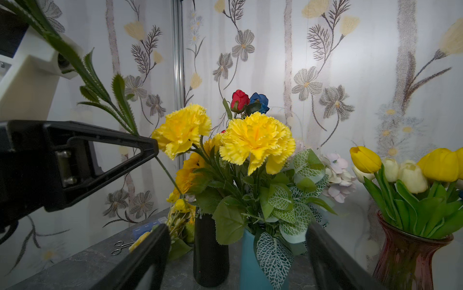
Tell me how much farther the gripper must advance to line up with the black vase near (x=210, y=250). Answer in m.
Around 0.179 meters to go.

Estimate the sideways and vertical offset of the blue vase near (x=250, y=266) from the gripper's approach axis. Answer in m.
The gripper should go 0.025 meters right and 0.214 meters down.

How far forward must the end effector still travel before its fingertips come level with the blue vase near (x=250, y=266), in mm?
Approx. 97 millimeters.

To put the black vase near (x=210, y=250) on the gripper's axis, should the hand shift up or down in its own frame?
You'd move down.

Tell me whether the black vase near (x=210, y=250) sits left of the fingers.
yes

